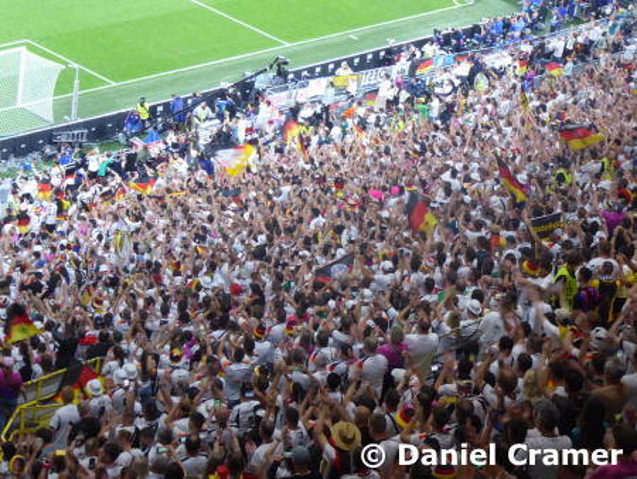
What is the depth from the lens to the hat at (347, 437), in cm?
2413.2
